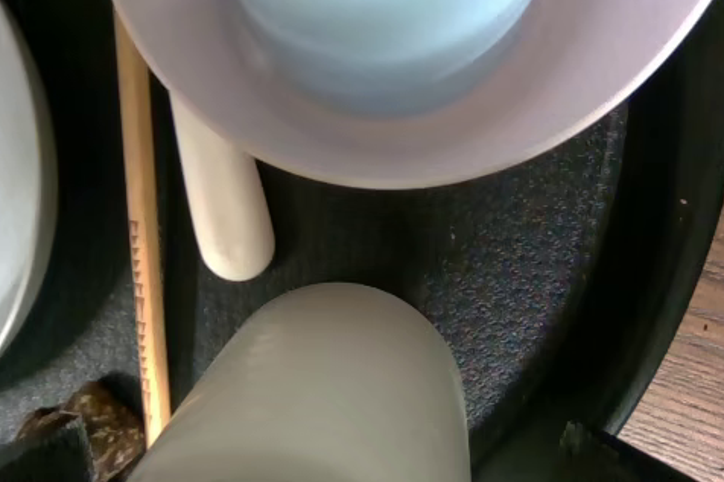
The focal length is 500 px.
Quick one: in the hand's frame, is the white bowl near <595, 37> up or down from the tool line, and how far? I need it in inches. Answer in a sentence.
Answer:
For the arm to point straight at the white bowl near <595, 37>, its up/down shift in the tool frame is 2.8in up.
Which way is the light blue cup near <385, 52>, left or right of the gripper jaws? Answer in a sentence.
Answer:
The light blue cup near <385, 52> lies to the gripper's right.
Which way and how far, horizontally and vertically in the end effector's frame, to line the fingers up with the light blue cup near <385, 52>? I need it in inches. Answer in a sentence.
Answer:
The alignment correction needed for the light blue cup near <385, 52> in the gripper's own frame is 0.7in to the right and 2.7in up.
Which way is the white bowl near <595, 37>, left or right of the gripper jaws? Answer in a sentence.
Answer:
The white bowl near <595, 37> lies to the gripper's right.
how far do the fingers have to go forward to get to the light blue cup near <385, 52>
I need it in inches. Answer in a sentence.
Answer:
Moving straight along its axis, the tool tip reaches the level of the light blue cup near <385, 52> after 3.0in.
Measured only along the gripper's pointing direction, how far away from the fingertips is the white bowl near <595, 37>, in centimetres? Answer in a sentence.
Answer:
The white bowl near <595, 37> lies ahead of the gripper tips, along the gripper axis, by 4.3cm.
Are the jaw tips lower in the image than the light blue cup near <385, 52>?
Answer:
Yes.
